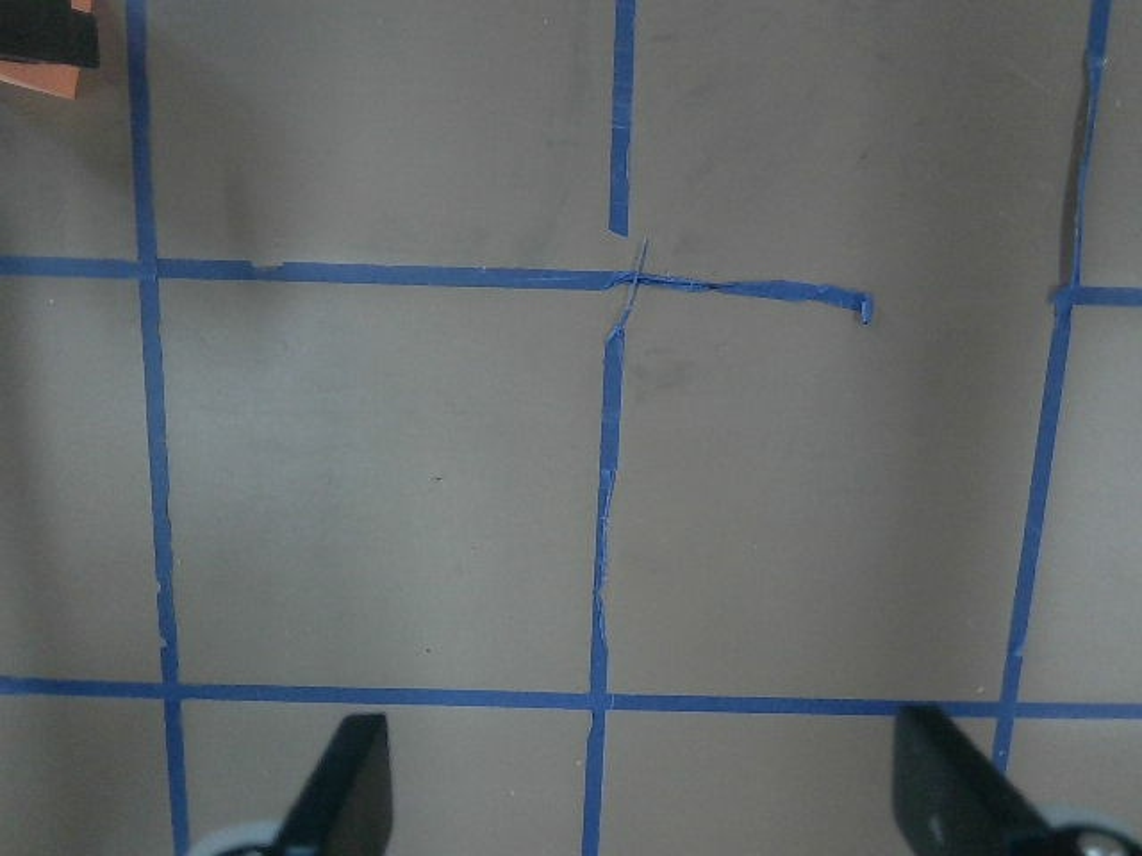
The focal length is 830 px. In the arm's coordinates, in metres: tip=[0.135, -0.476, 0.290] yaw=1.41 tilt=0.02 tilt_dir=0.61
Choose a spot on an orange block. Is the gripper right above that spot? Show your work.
Orange block: pixel (49, 79)
Where the gripper would land: (593, 473)
Gap right in the image ≈ -0.259 m
Gap up in the image ≈ 0.205 m
Image right, in the arm's axes = (cos(yaw), sin(yaw)) = (cos(1.41), sin(1.41)) = (0.160, 0.987)
Image up, in the arm's axes = (-sin(yaw), cos(yaw)) = (-0.987, 0.160)
Move = gap right · image right + gap up · image up = -0.259 · (0.160, 0.987) + 0.205 · (-0.987, 0.160) = (-0.244, -0.223) m
Goal = tip + move = (0.135, -0.476) + (-0.244, -0.223) = (-0.109, -0.699) m
Length of the move = √((-0.244)² + (-0.223)²) = 0.331 m
Lined up (within 0.02 m)? 0.331 ≥ 0.02, so no
